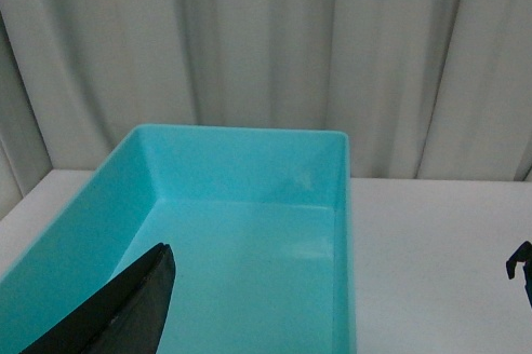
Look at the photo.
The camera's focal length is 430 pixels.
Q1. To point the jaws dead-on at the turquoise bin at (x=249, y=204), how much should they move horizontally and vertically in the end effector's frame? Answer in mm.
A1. Left by 73 mm, down by 244 mm

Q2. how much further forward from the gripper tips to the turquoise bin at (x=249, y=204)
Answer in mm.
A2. 348 mm

